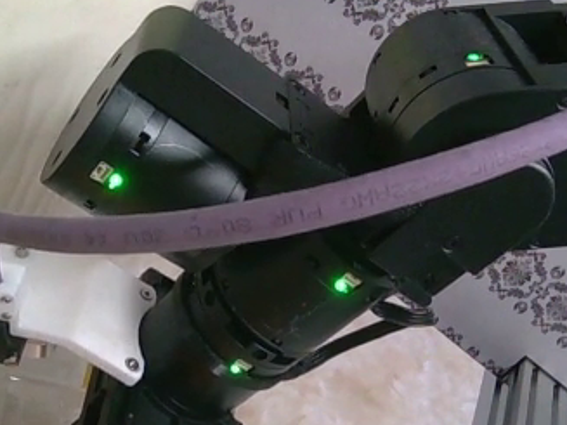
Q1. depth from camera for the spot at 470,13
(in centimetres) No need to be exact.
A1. Roughly 23 cm.

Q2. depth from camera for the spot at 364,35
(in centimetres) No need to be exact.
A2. Roughly 70 cm.

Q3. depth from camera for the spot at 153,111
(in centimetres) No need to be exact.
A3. Roughly 20 cm.

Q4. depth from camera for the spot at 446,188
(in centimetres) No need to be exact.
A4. Roughly 16 cm.

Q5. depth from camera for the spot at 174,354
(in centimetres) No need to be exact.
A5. Roughly 26 cm.

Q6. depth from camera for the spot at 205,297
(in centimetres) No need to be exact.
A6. Roughly 25 cm.

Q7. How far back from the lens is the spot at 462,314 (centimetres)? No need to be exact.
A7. Roughly 75 cm.

